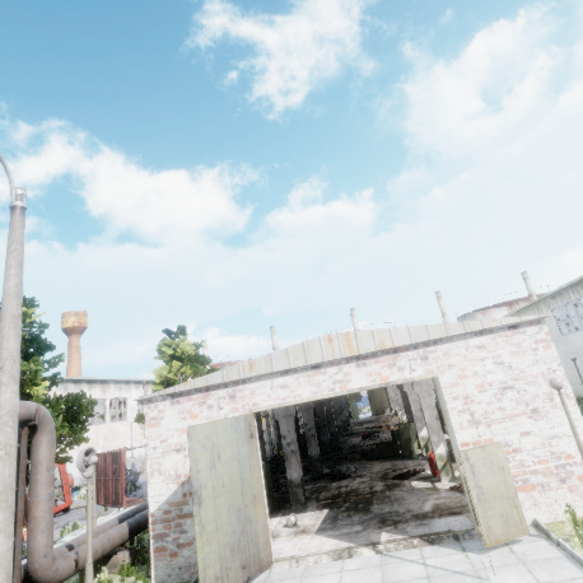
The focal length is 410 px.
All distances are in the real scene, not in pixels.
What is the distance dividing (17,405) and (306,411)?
1820 centimetres

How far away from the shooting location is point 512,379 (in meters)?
11.8

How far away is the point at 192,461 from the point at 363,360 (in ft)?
18.0

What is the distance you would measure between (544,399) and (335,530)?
750cm

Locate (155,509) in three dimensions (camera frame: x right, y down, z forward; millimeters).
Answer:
(-3964, 6344, 12992)

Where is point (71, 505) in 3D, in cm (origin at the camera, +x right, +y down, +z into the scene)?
(-1469, 1419, 2975)

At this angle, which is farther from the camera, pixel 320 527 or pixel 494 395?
pixel 320 527

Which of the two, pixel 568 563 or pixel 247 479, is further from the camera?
pixel 247 479

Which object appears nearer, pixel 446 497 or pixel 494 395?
pixel 494 395

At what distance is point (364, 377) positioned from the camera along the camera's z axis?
1261 centimetres

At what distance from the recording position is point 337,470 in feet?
73.2

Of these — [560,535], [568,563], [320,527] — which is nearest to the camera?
[568,563]

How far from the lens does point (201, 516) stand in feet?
33.9

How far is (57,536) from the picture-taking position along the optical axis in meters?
22.1

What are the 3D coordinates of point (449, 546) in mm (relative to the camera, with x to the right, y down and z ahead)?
(4004, 6308, 10895)

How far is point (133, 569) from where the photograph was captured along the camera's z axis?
1380 centimetres

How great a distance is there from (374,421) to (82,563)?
4002cm

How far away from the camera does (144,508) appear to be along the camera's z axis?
1781 cm

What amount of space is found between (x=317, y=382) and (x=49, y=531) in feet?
26.2

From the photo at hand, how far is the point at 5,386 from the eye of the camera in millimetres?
7142

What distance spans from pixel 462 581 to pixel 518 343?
20.2ft

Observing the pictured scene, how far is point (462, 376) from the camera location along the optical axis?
1209 centimetres

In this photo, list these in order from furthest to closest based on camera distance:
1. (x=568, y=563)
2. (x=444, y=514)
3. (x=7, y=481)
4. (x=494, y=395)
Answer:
(x=444, y=514) → (x=494, y=395) → (x=568, y=563) → (x=7, y=481)
